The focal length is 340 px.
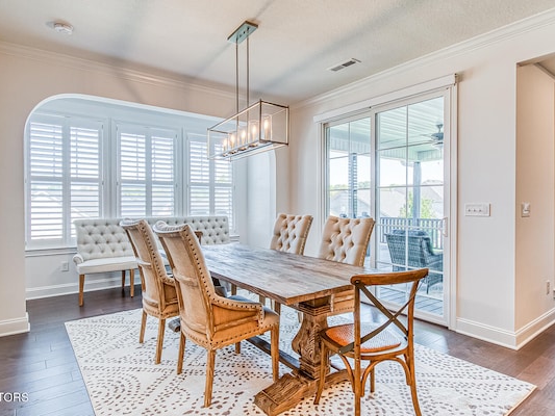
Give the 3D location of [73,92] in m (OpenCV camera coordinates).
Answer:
(-2.11, -1.20, 3.48)

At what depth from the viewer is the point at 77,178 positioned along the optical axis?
15.3 feet

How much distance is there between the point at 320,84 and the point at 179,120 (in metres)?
2.42

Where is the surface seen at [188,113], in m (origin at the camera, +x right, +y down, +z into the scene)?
(-1.12, -1.19, 4.28)

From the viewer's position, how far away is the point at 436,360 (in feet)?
8.50

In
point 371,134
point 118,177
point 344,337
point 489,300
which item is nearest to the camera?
point 344,337

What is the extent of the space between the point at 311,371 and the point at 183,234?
1.16 meters

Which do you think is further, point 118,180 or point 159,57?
point 118,180

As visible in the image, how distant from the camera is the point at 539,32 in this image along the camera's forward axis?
2.72 m

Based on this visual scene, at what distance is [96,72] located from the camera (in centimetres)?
358

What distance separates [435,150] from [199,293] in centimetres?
276

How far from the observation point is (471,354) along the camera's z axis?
2.72 m

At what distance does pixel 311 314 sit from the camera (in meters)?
2.08

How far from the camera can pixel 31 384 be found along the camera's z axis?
2221mm

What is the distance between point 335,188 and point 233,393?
3.06 metres

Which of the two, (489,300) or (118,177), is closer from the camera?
(489,300)

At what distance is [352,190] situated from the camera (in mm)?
4346

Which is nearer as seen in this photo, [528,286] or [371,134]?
[528,286]

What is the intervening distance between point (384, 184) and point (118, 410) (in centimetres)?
327

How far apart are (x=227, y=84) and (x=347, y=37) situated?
1.75 metres

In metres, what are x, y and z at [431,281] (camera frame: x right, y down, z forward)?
(1.58, 0.75, 3.50)

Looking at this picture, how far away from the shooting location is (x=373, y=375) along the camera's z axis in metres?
2.15

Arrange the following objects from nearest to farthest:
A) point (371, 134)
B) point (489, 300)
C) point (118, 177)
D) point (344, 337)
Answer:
point (344, 337), point (489, 300), point (371, 134), point (118, 177)
